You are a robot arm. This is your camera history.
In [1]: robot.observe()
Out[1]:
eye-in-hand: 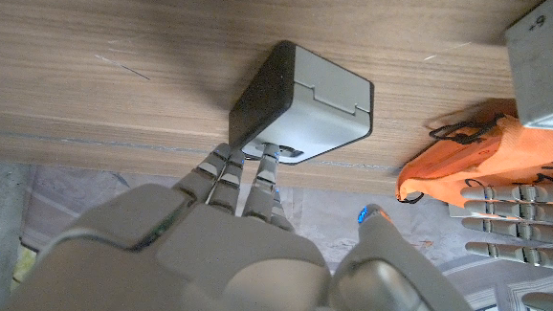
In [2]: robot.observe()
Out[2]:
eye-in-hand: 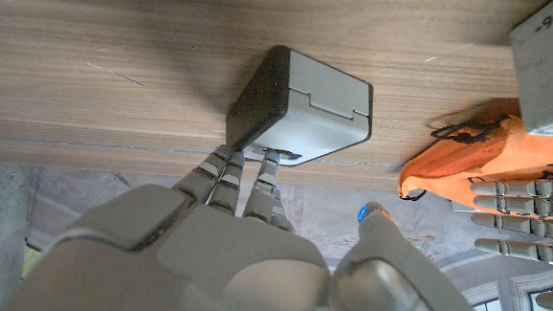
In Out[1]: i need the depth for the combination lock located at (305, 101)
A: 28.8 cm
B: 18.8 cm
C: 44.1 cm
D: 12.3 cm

D: 12.3 cm

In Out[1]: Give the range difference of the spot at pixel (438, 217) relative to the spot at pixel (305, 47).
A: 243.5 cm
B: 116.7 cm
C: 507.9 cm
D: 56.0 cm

D: 56.0 cm

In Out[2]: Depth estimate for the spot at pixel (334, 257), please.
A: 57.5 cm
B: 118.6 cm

A: 57.5 cm

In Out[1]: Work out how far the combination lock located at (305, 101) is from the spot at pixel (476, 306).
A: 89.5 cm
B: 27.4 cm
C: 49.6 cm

A: 89.5 cm

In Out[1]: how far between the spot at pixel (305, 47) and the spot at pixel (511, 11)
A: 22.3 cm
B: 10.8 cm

B: 10.8 cm

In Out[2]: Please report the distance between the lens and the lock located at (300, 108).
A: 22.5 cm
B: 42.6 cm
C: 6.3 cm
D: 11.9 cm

D: 11.9 cm

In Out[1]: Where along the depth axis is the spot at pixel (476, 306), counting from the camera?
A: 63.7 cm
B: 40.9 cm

A: 63.7 cm

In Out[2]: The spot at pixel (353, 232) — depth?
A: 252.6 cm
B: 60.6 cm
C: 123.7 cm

B: 60.6 cm

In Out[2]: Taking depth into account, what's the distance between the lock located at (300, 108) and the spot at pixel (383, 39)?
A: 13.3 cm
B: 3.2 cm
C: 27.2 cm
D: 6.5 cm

D: 6.5 cm

